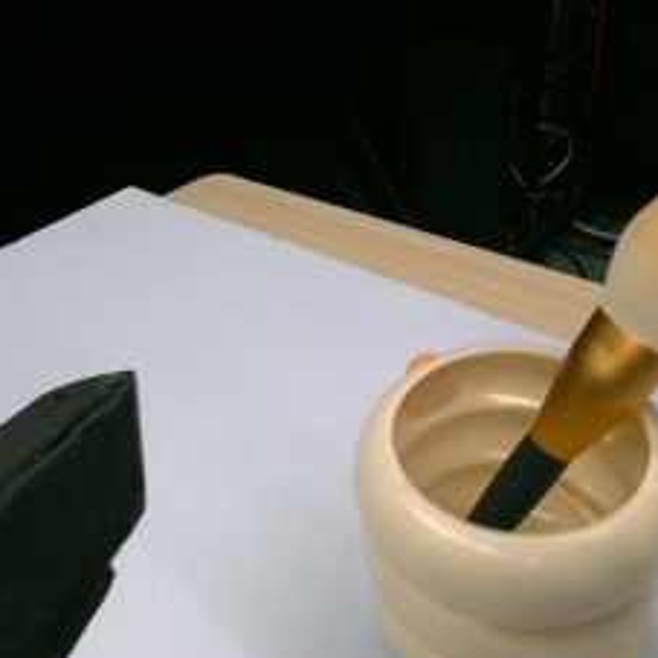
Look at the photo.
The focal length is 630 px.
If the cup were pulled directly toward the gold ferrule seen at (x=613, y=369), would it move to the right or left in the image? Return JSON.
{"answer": "right"}

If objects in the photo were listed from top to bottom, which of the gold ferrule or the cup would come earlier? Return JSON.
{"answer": "the gold ferrule"}

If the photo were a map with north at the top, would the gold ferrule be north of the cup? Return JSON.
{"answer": "yes"}

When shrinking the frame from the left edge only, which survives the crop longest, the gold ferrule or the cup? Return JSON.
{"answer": "the gold ferrule"}

